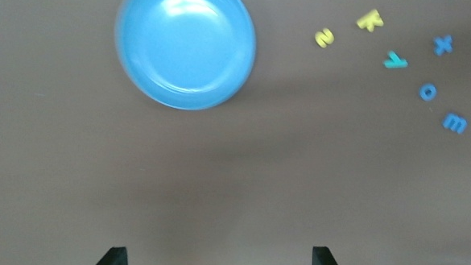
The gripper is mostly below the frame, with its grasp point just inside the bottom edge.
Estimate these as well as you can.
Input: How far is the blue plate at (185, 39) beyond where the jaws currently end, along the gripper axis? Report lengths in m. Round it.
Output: 0.32 m
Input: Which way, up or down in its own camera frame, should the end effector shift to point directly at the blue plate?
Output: Up
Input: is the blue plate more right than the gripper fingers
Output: No
